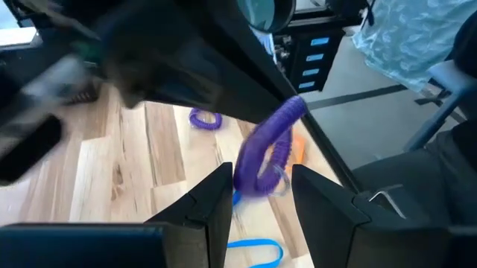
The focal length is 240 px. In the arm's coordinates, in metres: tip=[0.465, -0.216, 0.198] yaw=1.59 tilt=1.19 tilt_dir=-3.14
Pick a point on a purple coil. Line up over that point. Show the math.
Purple coil: pixel (272, 132)
Where the gripper would land: (262, 178)
Error right in the image ≈ 0.002 m
Error up in the image ≈ 0.001 m
Image right, in the arm's axes = (cos(yaw), sin(yaw)) = (cos(1.59), sin(1.59)) = (-0.019, 1.000)
Image up, in the arm's axes = (-sin(yaw), cos(yaw)) = (-1.000, -0.019)
Move = error right × image right + error up × image up = 0.002 × (-0.019, 1.000) + 0.001 × (-1.000, -0.019) = (-0.001, 0.002) m
New position = tip + move = (0.465, -0.216) + (-0.001, 0.002) = (0.464, -0.214) m
Distance to move = √((-0.001)² + 0.002²) = 0.002 m
Lined up already (within 0.02 m)? 0.002 < 0.02, so yes
